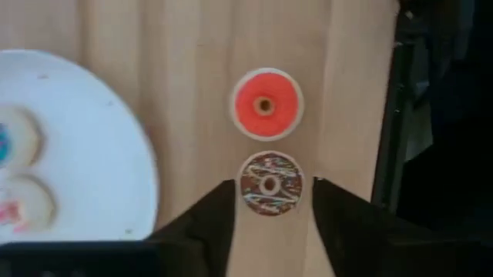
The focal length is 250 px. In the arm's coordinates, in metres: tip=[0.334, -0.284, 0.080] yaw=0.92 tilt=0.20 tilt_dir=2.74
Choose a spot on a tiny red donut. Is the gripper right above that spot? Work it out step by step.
Tiny red donut: pixel (267, 105)
Where the gripper would land: (267, 150)
Gap right in the image ≈ 0.000 m
Gap up in the image ≈ 0.034 m
Image right, in the arm's axes = (cos(yaw), sin(yaw)) = (cos(0.92), sin(0.92)) = (0.606, 0.796)
Image up, in the arm's axes = (-sin(yaw), cos(yaw)) = (-0.796, 0.606)
Move = gap right × image right + gap up × image up = 0.000 × (0.606, 0.796) + 0.034 × (-0.796, 0.606) = (-0.027, 0.021) m
Goal = tip + move = (0.334, -0.284) + (-0.027, 0.021) = (0.307, -0.263) m
Distance to move = √((-0.027)² + 0.021²) = 0.034 m
Lined up (within 0.02 m)? 0.034 ≥ 0.02, so no
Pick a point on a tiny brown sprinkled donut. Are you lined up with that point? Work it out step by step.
Tiny brown sprinkled donut: pixel (269, 185)
Where the gripper would land: (267, 150)
Gap right in the image ≈ 0.002 m
Gap up in the image ≈ -0.024 m
Image right, in the arm's axes = (cos(yaw), sin(yaw)) = (cos(0.92), sin(0.92)) = (0.606, 0.796)
Image up, in the arm's axes = (-sin(yaw), cos(yaw)) = (-0.796, 0.606)
Move = gap right × image right + gap up × image up = 0.002 × (0.606, 0.796) + (-0.024) × (-0.796, 0.606) = (0.020, -0.013) m
Goal = tip + move = (0.334, -0.284) + (0.020, -0.013) = (0.354, -0.297) m
Distance to move = √(0.020² + (-0.013)²) = 0.024 m
Lined up (within 0.02 m)? 0.024 ≥ 0.02, so no
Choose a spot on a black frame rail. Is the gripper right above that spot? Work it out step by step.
Black frame rail: pixel (389, 131)
Where the gripper would land: (267, 150)
Gap right in the image ≈ 0.091 m
Gap up in the image ≈ 0.014 m
Image right, in the arm's axes = (cos(yaw), sin(yaw)) = (cos(0.92), sin(0.92)) = (0.606, 0.796)
Image up, in the arm's axes = (-sin(yaw), cos(yaw)) = (-0.796, 0.606)
Move = gap right × image right + gap up × image up = 0.091 × (0.606, 0.796) + 0.014 × (-0.796, 0.606) = (0.044, 0.081) m
Goal = tip + move = (0.334, -0.284) + (0.044, 0.081) = (0.378, -0.203) m
Distance to move = √(0.044² + 0.081²) = 0.092 m
Lined up (within 0.02 m)? 0.092 ≥ 0.02, so no
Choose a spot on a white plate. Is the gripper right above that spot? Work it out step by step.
White plate: pixel (93, 138)
Where the gripper would land: (267, 150)
Gap right in the image ≈ -0.130 m
Gap up in the image ≈ 0.010 m
Image right, in the arm's axes = (cos(yaw), sin(yaw)) = (cos(0.92), sin(0.92)) = (0.606, 0.796)
Image up, in the arm's axes = (-sin(yaw), cos(yaw)) = (-0.796, 0.606)
Move = gap right × image right + gap up × image up = -0.130 × (0.606, 0.796) + 0.010 × (-0.796, 0.606) = (-0.087, -0.097) m
Goal = tip + move = (0.334, -0.284) + (-0.087, -0.097) = (0.247, -0.381) m
Distance to move = √((-0.087)² + (-0.097)²) = 0.130 m
Lined up (within 0.02 m)? 0.130 ≥ 0.02, so no
